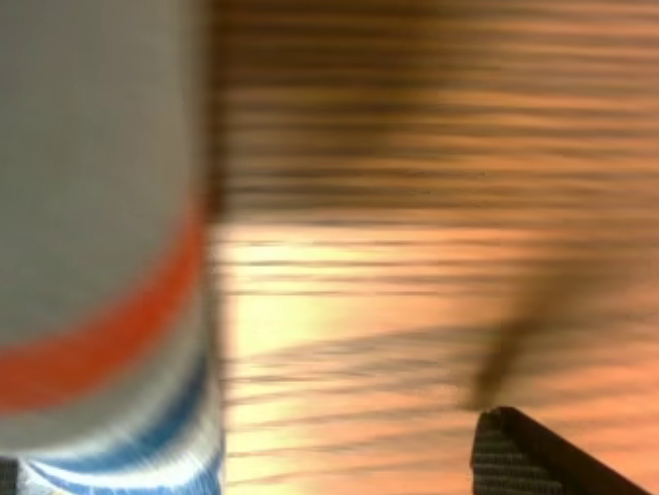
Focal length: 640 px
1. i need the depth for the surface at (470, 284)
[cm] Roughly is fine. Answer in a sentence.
The surface at (470, 284) has a depth from the camera of 9 cm.
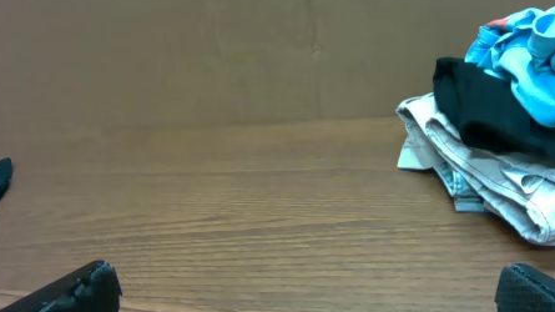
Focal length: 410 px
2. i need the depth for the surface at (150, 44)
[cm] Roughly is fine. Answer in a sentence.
The surface at (150, 44) has a depth from the camera of 64 cm.
